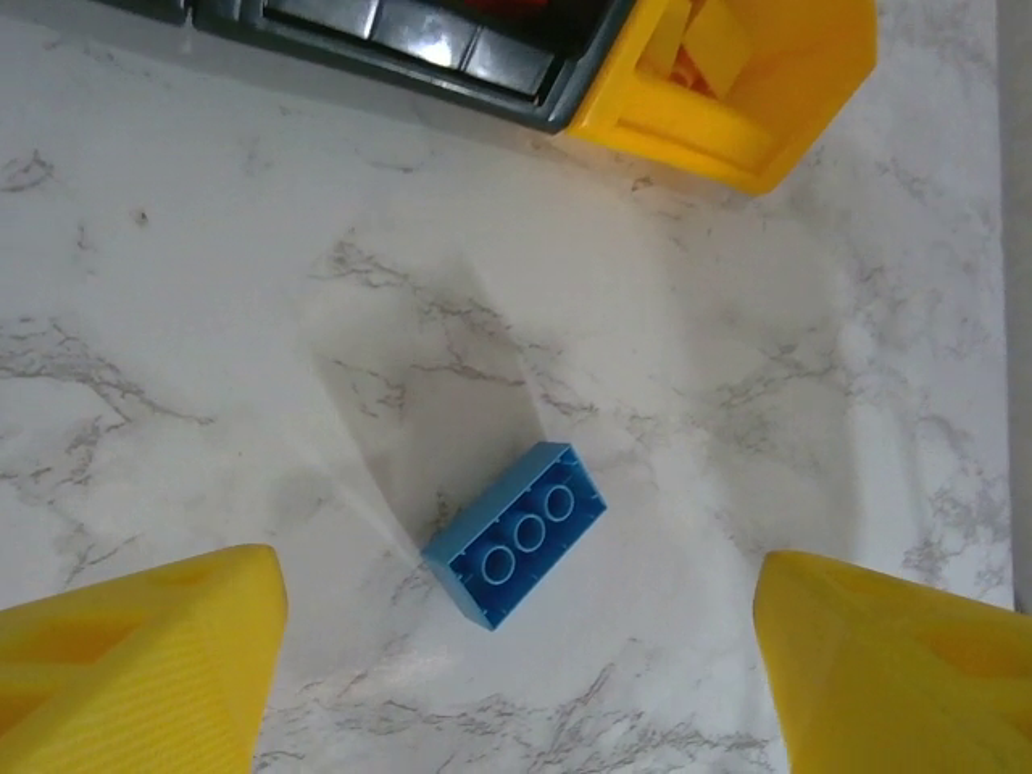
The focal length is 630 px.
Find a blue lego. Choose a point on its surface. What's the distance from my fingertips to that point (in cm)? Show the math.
Where the fingertips would meet: at (520, 581), depth ~ 9.5 cm
Blue lego: at (500, 547), depth ~ 21.5 cm
Ahead = object depth - fingertip depth = 21.5 - 9.5 = 12.0 cm
Right of the fingertips ~ -0.5 cm
Down from the fingertips ~ 2.6 cm
Straight-line distance = sqrt(ahead**2 + right**2 + down**2) = sqrt(12.0**2 + (-0.5)**2 + 2.6**2) = 12.3 cm
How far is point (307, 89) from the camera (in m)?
0.204
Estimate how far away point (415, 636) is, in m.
0.220
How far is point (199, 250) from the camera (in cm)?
18.5
